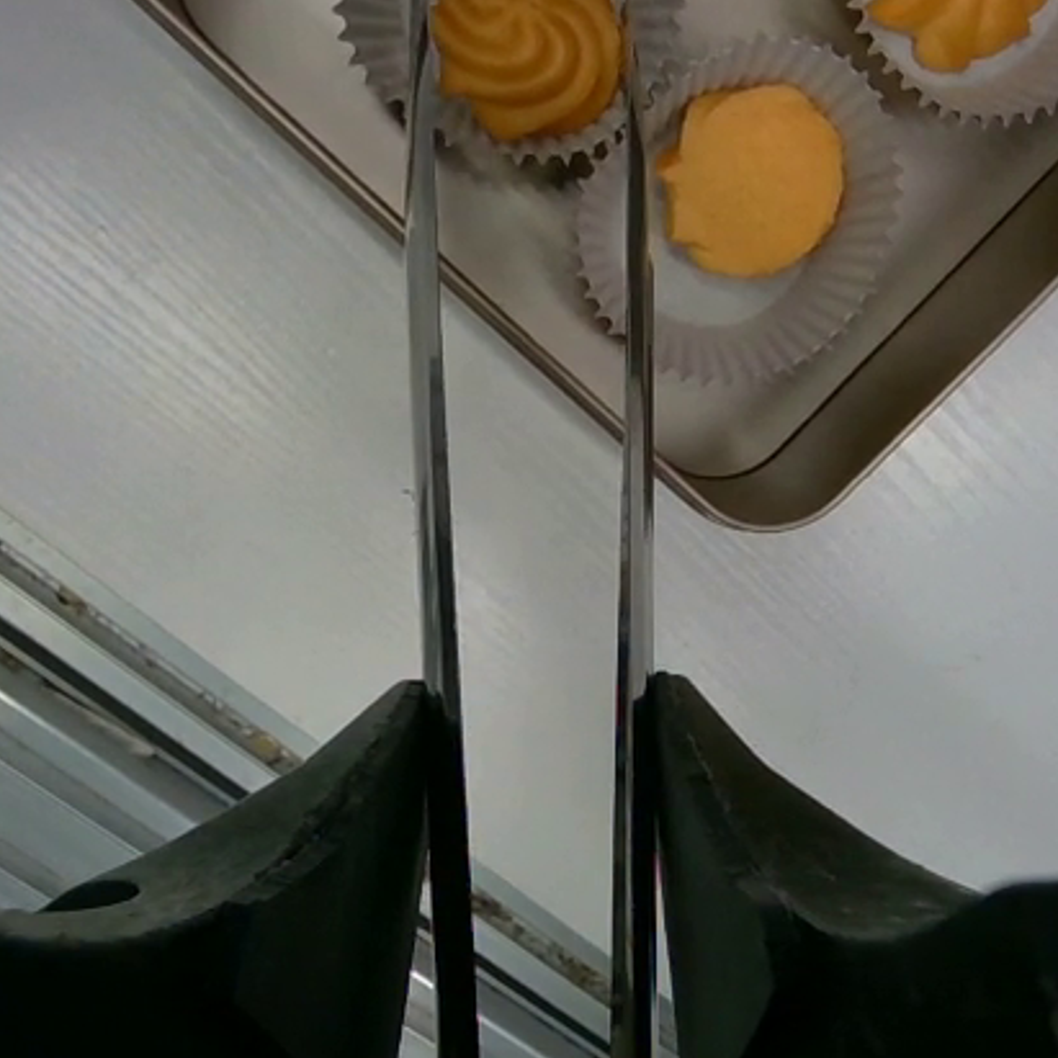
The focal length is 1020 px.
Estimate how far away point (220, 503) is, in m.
0.261
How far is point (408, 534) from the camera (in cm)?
26.7
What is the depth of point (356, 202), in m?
0.236
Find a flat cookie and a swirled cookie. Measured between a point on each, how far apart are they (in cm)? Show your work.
Flat cookie: pixel (752, 176), depth ≈ 22.5 cm
Swirled cookie: pixel (518, 32), depth ≈ 19.0 cm
Gap in the image plane ≈ 5.2 cm
Depth gap = 22.5 - 19.0 = 3.5 cm
Straight-line distance = √(gap in the image plane² + depth gap²) = √(5.2² + 3.5²) = 6.3 cm
